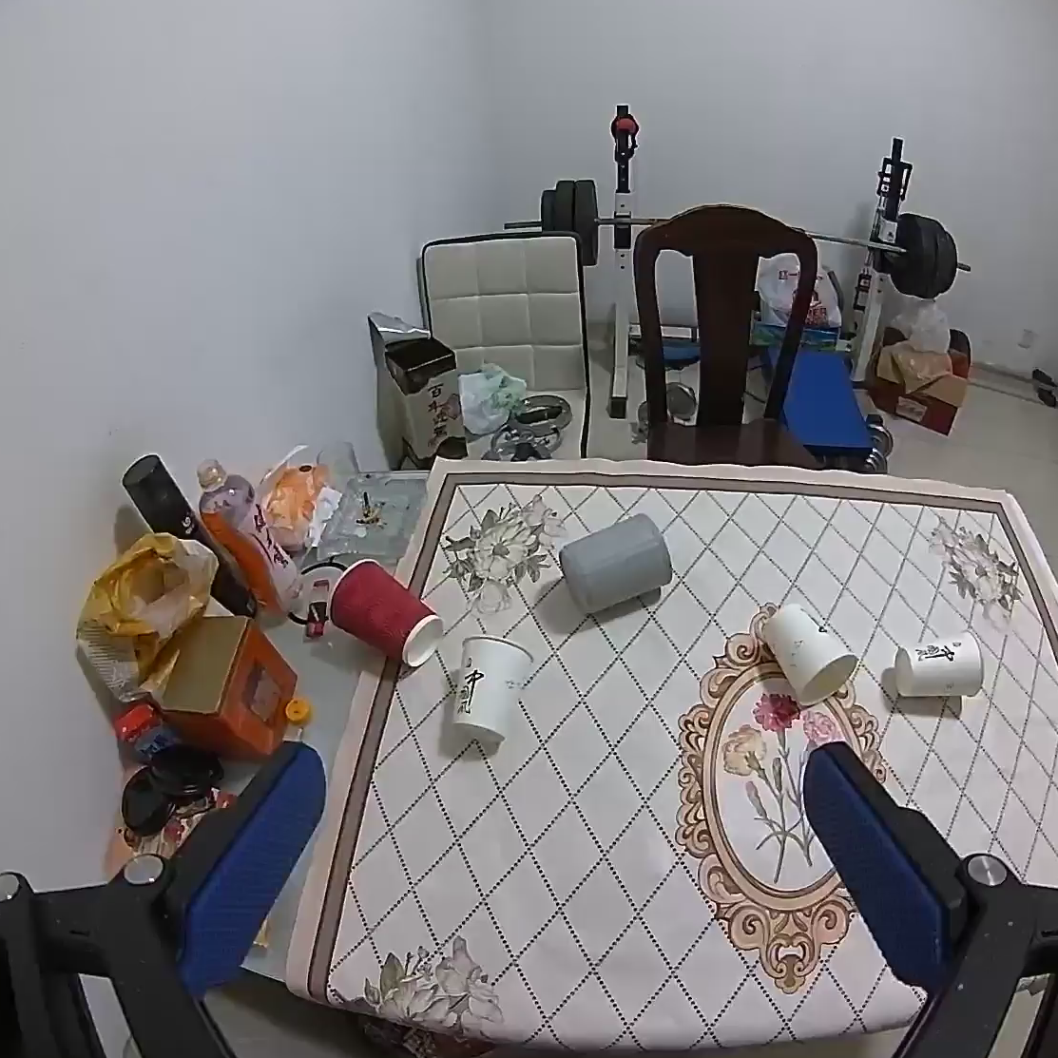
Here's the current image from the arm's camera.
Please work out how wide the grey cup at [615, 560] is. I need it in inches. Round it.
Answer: Best guess: 3 in.
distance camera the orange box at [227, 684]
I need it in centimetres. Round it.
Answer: Depth: 48 cm.
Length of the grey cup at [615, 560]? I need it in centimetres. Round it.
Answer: close to 11 cm
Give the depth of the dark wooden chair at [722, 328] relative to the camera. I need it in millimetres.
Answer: Roughly 1191 mm from the viewpoint.
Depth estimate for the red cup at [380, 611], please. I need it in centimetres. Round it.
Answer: The depth is 59 cm.
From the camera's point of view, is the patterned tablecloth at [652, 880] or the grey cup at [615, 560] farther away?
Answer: The grey cup is farther.
